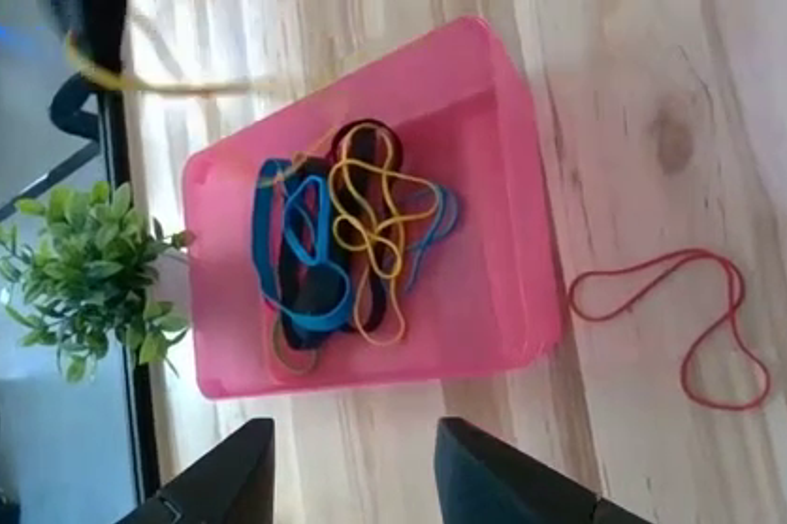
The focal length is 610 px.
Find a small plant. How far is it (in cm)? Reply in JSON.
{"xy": [83, 274], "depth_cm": 43.8}
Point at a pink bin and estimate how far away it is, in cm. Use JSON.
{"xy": [443, 91], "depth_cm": 38.0}
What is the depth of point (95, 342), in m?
0.493
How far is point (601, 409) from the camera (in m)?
0.328
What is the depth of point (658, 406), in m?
0.310
